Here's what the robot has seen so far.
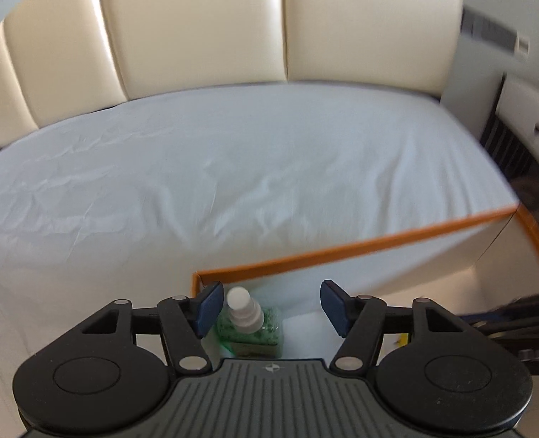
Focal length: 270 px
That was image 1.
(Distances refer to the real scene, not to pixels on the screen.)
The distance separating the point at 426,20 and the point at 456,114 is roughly 361 millimetres.
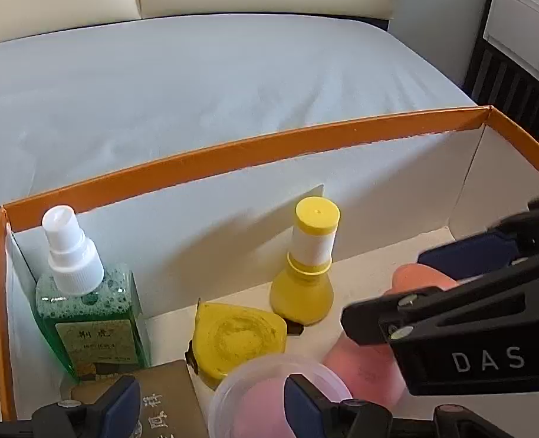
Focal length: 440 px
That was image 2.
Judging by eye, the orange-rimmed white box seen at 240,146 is 202 millimetres from the camera.
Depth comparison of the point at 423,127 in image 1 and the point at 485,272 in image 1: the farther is the point at 423,127 in image 1.
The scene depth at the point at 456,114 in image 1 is 658 millimetres.
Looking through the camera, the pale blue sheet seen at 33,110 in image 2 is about 441 millimetres away.
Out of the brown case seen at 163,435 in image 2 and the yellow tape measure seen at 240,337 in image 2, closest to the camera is the brown case.
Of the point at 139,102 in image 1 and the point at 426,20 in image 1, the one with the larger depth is the point at 139,102 in image 1.
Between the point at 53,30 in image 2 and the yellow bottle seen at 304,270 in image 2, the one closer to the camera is the yellow bottle seen at 304,270 in image 2.
